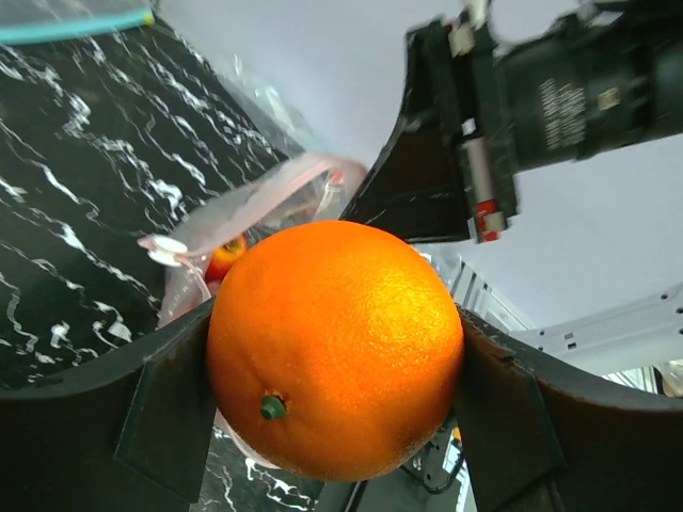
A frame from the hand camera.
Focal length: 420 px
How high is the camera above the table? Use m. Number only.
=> 0.413
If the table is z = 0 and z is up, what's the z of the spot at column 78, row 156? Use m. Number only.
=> 0.000
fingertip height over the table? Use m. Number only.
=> 0.301
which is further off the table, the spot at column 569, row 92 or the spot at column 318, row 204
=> spot at column 569, row 92
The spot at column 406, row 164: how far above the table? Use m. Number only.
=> 0.312
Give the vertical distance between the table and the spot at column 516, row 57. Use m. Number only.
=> 0.376
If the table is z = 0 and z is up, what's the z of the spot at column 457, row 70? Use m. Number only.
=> 0.359
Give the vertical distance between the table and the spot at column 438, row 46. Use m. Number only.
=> 0.362
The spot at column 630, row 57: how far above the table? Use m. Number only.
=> 0.403
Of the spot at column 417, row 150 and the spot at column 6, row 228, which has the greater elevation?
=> spot at column 417, row 150
